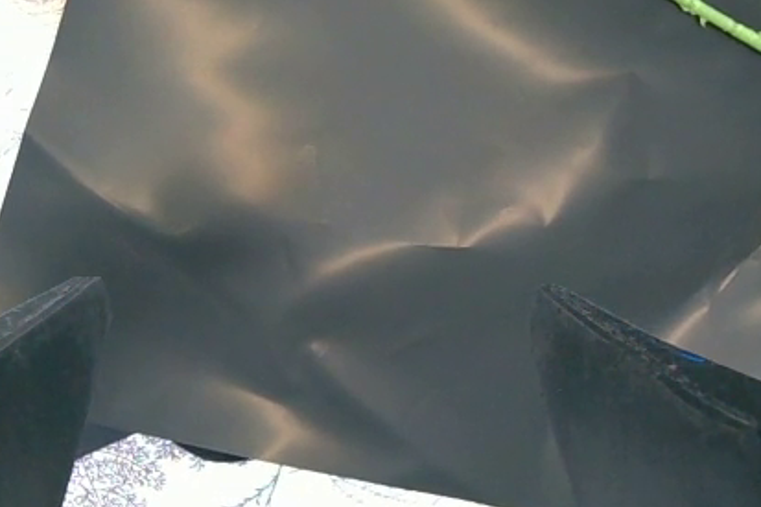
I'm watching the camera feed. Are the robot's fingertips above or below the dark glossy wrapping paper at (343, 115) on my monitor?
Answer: Below.
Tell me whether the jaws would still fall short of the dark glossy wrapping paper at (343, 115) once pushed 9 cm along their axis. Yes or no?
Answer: Yes.
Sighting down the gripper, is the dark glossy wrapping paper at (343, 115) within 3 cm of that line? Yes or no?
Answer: No.
